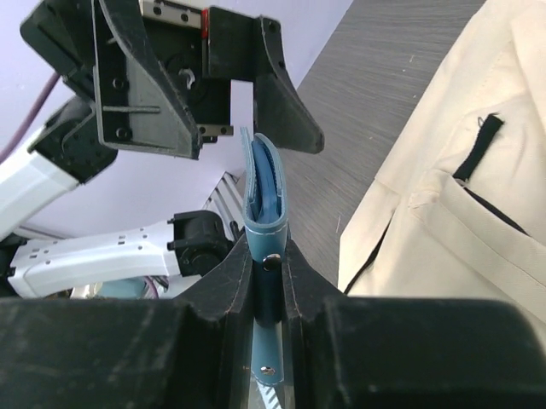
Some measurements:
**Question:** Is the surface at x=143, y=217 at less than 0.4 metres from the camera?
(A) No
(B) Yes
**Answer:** (A) No

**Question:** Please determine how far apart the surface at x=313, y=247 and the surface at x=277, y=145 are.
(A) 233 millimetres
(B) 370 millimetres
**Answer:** (A) 233 millimetres

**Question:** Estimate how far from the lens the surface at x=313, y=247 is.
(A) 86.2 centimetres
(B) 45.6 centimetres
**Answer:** (B) 45.6 centimetres

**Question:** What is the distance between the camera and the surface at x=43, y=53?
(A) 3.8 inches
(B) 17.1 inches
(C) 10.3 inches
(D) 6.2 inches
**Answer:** (C) 10.3 inches

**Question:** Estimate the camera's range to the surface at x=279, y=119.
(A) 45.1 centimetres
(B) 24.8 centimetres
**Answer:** (B) 24.8 centimetres

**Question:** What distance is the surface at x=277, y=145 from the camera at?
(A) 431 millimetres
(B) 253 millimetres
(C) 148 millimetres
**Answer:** (B) 253 millimetres

